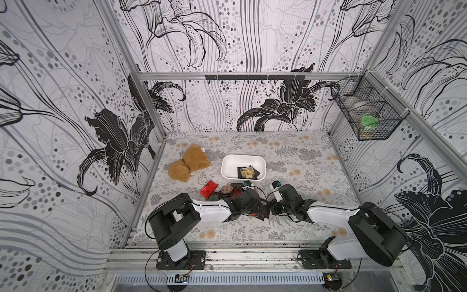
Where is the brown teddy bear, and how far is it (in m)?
(195, 158), 0.971 m
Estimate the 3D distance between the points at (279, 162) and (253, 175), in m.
0.189
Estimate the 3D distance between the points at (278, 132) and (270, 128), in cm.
6.2
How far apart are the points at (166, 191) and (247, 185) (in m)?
0.468
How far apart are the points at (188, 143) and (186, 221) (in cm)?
79.6
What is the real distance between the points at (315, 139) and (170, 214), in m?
1.033
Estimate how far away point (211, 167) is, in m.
1.067
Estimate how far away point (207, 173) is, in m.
1.034
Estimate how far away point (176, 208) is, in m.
0.520
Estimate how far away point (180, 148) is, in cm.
115.5
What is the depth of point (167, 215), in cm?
48.8
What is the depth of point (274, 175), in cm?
102.6
